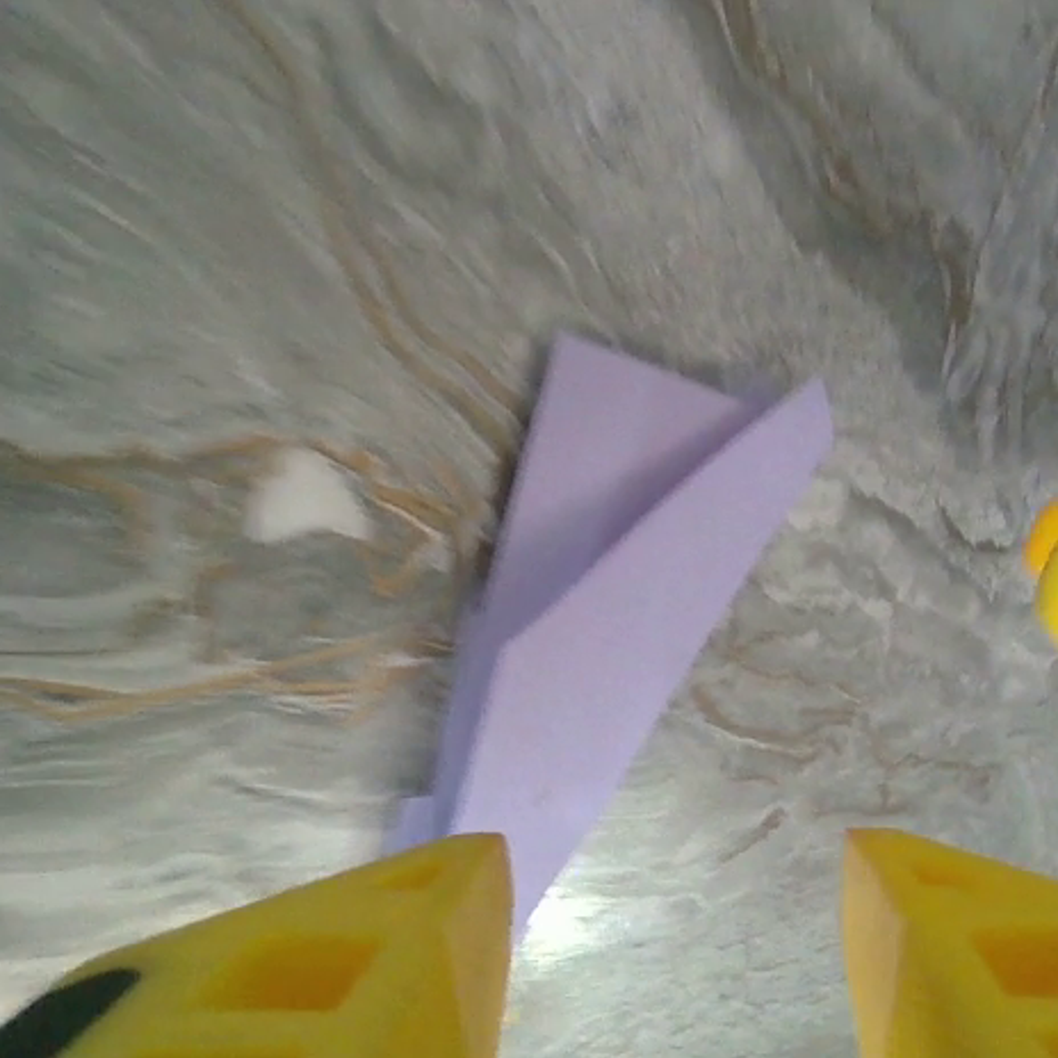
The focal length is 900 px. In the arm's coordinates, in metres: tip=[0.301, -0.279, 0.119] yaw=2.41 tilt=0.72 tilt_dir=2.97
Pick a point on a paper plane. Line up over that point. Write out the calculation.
Paper plane: pixel (614, 612)
Spot straight below the gripper: (356, 682)
Offset right in the image ≈ 0.058 m
Offset up in the image ≈ 0.009 m
Image right, in the arm's axes = (cos(yaw), sin(yaw)) = (cos(2.41), sin(2.41)) = (-0.744, 0.668)
Image up, in the arm's axes = (-sin(yaw), cos(yaw)) = (-0.668, -0.744)
Move = offset right * image right + offset up * image up = 0.058 * (-0.744, 0.668) + 0.009 * (-0.668, -0.744) = (-0.049, 0.032) m
New position = tip + move = (0.301, -0.279) + (-0.049, 0.032) = (0.252, -0.247) m
Length of the move = sqrt((-0.049)^2 + 0.032^2) = 0.059 m
Lined up before moving (within 0.02 m)? 0.059 >= 0.02, so no
